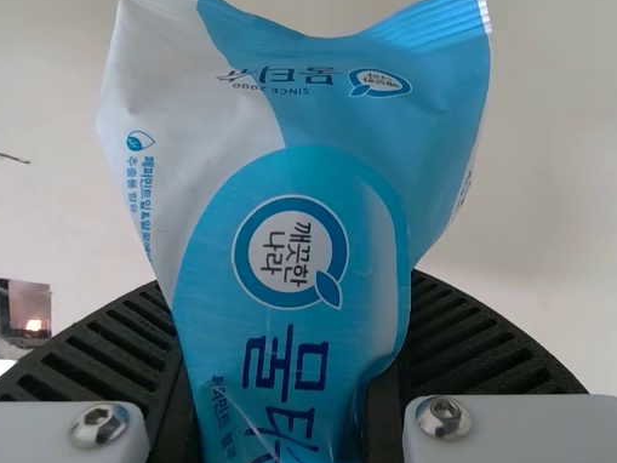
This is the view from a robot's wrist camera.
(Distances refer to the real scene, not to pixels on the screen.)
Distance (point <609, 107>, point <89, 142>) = 223mm
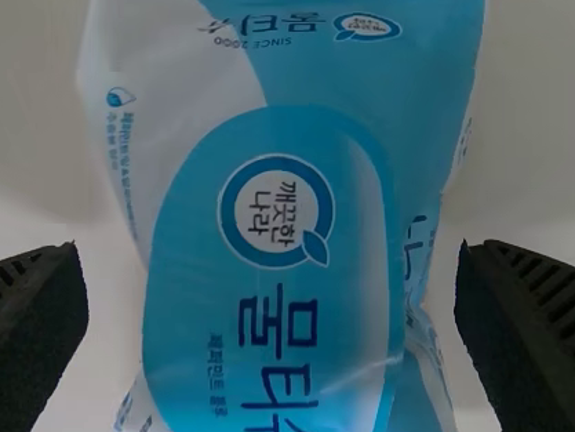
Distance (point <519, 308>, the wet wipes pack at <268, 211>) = 47mm
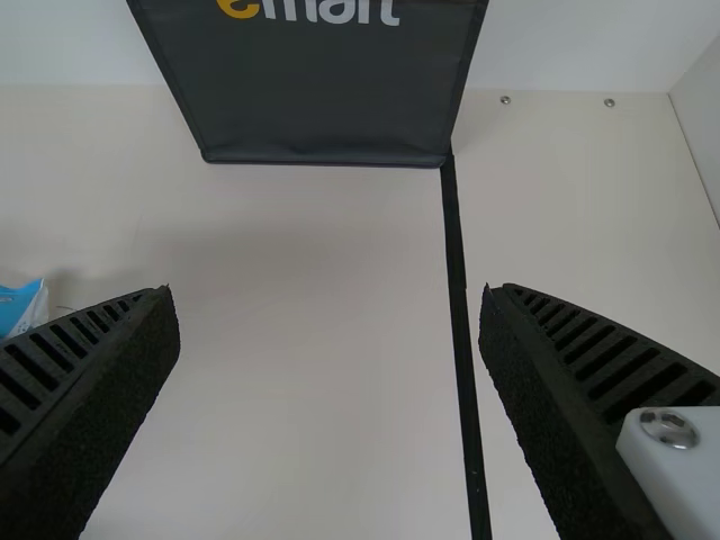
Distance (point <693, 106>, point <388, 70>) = 430mm
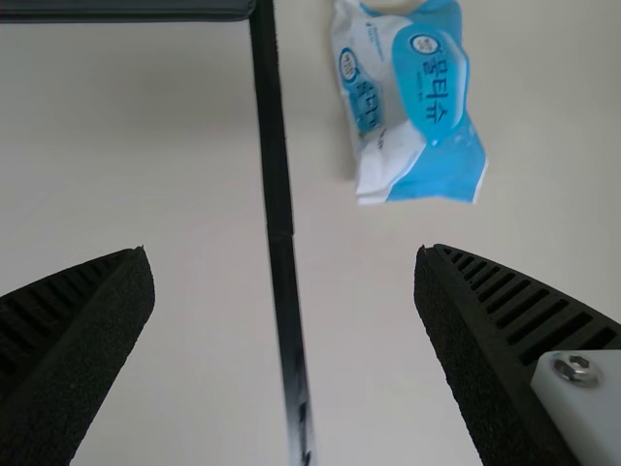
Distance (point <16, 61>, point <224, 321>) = 223mm
